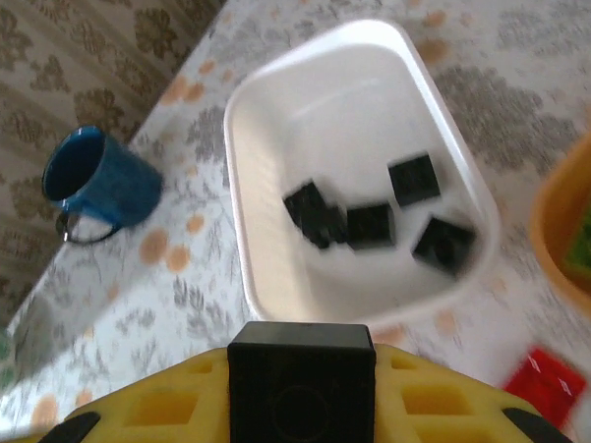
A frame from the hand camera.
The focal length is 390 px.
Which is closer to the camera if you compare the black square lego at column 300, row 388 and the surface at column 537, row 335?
the black square lego at column 300, row 388
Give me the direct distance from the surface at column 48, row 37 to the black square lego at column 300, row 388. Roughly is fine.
around 548 millimetres
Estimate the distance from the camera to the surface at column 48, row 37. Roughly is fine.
around 456 millimetres
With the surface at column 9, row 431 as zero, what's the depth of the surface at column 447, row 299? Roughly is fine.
around -192 millimetres
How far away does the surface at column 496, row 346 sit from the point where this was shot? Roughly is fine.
around 242 millimetres
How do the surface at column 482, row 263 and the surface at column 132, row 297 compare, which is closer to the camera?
the surface at column 482, row 263
